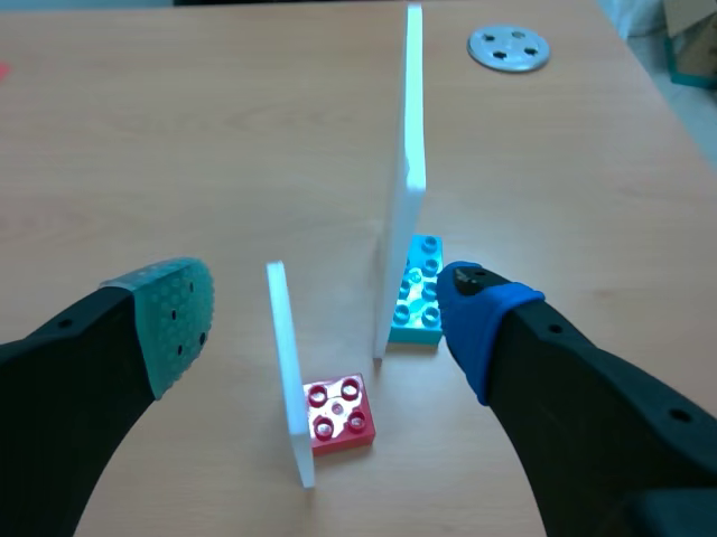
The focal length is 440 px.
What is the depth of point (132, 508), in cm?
21.2
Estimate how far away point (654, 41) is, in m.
1.525
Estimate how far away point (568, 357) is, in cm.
8.1
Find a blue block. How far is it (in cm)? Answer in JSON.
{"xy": [417, 318], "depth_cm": 24.8}
